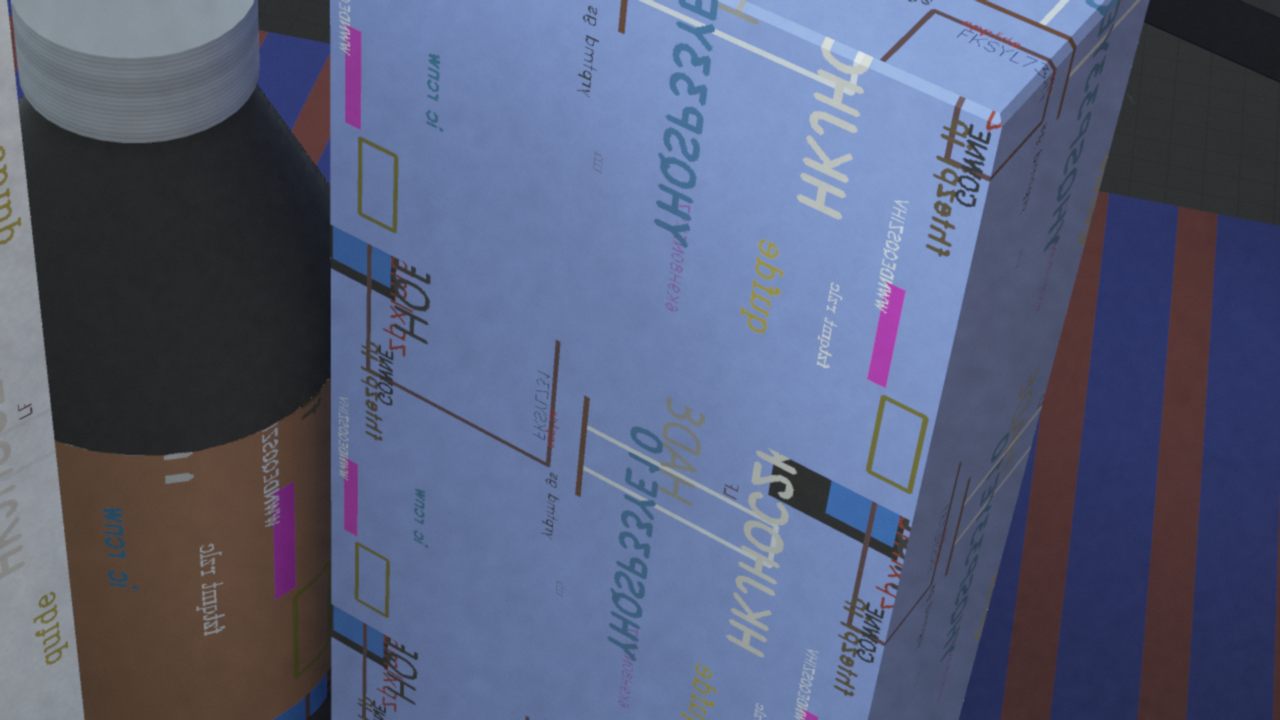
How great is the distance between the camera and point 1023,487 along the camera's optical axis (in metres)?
0.462

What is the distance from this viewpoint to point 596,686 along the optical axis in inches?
13.40

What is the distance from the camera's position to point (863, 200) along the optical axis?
265 mm

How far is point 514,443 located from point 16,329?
77 millimetres

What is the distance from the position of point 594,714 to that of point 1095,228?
0.211m

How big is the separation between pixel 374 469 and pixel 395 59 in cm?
6.9

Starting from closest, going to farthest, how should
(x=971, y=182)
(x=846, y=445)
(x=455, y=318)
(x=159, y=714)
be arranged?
(x=971, y=182) → (x=846, y=445) → (x=455, y=318) → (x=159, y=714)

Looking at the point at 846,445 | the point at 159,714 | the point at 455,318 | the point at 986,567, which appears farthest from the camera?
the point at 159,714

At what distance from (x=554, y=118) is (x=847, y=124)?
38mm

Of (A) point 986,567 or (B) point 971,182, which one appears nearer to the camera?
(B) point 971,182

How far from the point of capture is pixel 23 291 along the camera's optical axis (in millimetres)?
259

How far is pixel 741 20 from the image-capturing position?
0.855ft

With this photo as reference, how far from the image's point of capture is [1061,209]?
284 millimetres

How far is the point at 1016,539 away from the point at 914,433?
0.178 metres

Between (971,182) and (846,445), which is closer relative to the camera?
(971,182)

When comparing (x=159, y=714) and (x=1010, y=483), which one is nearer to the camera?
(x=1010, y=483)

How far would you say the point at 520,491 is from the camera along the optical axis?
32.6 cm

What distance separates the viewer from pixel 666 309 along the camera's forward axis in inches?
11.46

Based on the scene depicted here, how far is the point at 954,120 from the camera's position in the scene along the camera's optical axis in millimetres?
252

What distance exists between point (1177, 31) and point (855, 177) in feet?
0.512

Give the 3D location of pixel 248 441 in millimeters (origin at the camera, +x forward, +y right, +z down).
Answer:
(341, -52, 11)

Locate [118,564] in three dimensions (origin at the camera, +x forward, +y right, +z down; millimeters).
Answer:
(351, -71, 28)

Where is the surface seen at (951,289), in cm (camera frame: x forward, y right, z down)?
(26.5, 3.2, -0.7)
